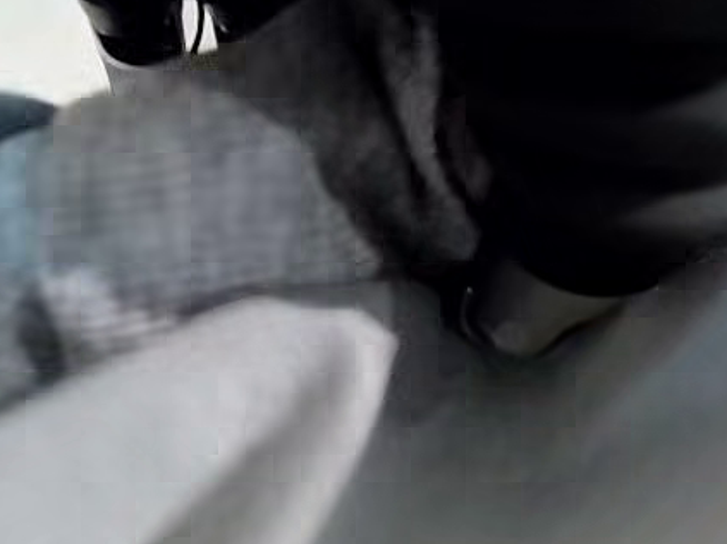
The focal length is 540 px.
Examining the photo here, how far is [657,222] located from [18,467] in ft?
0.322

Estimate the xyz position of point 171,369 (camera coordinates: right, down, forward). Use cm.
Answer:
(-3.2, 1.6, 8.6)

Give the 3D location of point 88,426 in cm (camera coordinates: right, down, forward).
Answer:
(-4.4, 2.5, 8.3)

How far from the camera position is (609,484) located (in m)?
0.087

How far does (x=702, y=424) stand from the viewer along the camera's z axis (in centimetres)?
8.5

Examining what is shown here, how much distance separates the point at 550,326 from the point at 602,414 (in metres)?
0.016

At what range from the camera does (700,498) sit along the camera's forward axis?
80 mm

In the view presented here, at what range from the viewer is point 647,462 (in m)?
0.086

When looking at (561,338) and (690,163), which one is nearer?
(690,163)

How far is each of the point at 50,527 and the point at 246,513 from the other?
0.029m

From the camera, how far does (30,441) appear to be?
8.0cm

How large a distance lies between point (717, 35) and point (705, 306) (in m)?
0.053

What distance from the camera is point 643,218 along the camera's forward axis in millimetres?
76

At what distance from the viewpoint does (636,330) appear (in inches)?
3.71

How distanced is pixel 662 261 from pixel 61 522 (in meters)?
0.097

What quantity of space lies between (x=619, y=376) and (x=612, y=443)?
0.011m

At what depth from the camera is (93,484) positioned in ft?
0.262

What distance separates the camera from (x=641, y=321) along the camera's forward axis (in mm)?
94

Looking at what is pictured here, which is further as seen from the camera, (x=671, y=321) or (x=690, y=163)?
(x=671, y=321)

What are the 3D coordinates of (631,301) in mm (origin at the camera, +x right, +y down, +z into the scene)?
(45, 5, 96)
